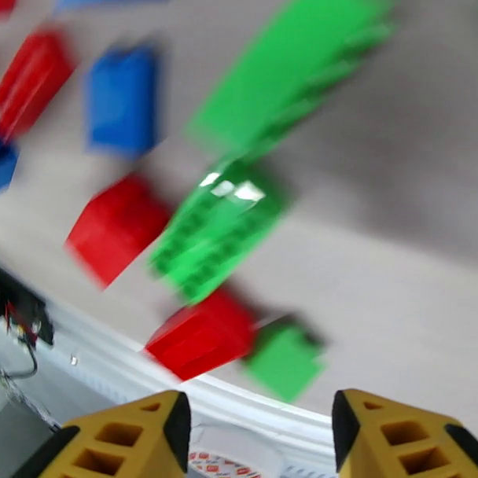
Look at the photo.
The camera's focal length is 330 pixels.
Is the bright green studded brick at <218, 228> left or right of the robot hand? Reply in plain English. Answer: Horizontally, the bright green studded brick at <218, 228> is offset from the gripper to the left.
How far is the fingertip position from the red brick at <202, 333>? A rough figure will do. Reply in plain English. Answer: The separation between the fingertips and the red brick at <202, 333> measures 0.07 metres.
Is the gripper going to be short of the bright green studded brick at <218, 228> even after moving 0.1 metres in the direction it points? Answer yes or no. Answer: No
